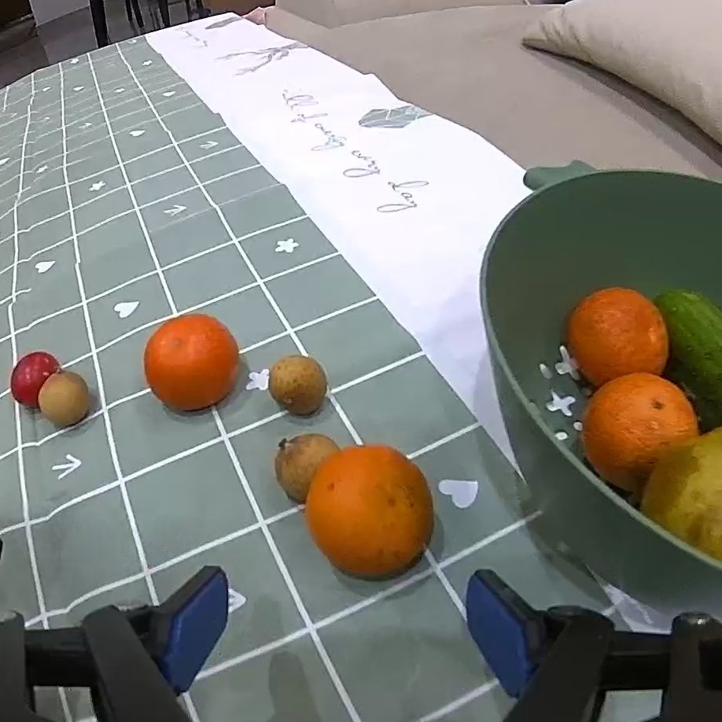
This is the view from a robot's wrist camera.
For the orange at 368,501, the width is 4.2 centimeters.
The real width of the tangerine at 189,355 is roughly 4.1 centimeters.
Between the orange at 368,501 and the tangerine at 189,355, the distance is 10.5 centimeters.
